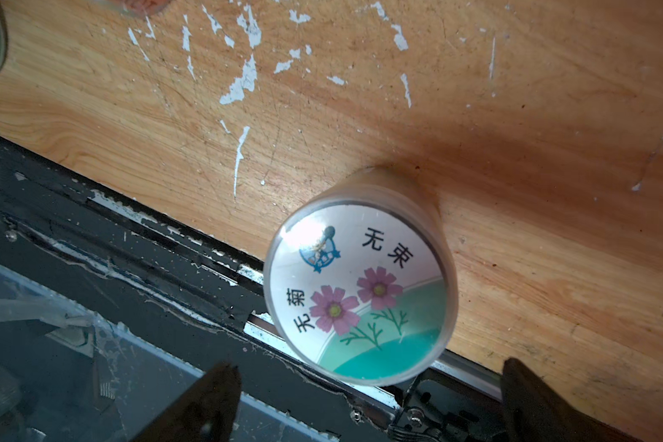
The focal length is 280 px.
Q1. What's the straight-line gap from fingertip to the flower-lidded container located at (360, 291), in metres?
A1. Approximately 0.031 m.

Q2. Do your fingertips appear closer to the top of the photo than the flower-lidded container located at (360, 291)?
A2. No.

